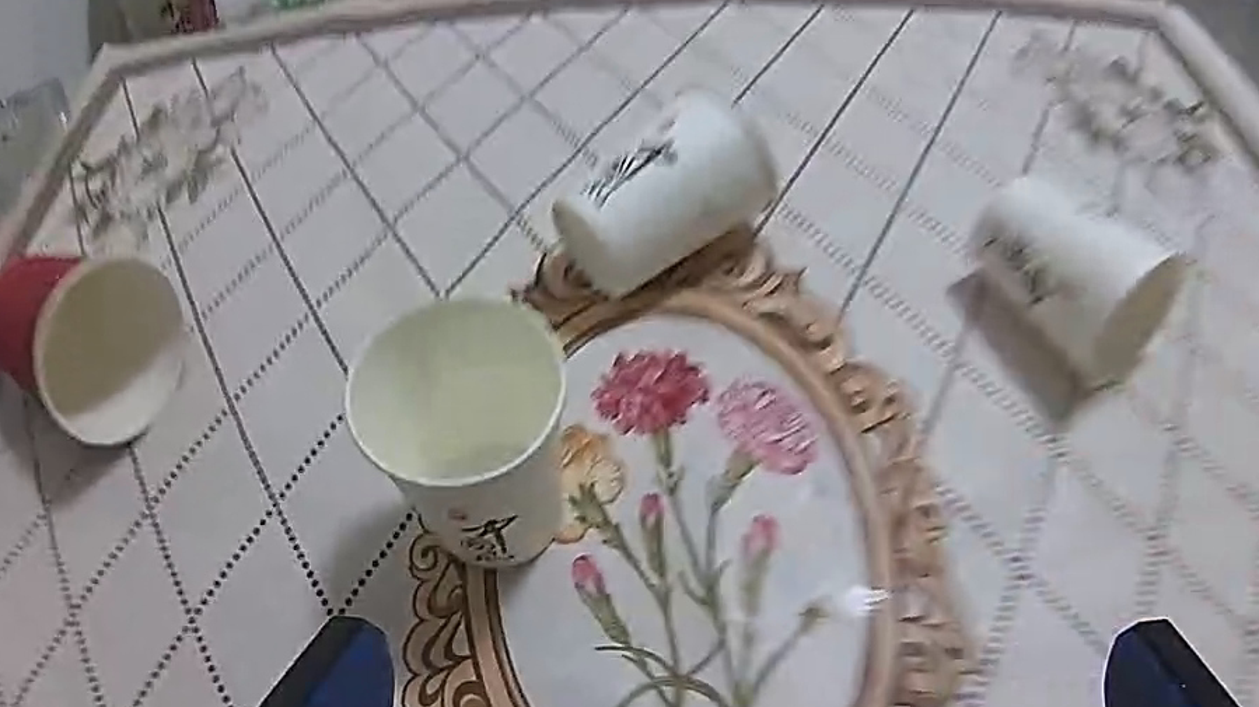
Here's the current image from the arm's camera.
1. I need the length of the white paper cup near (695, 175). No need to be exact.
approximately 10 centimeters
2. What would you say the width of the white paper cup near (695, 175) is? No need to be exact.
approximately 5 centimeters
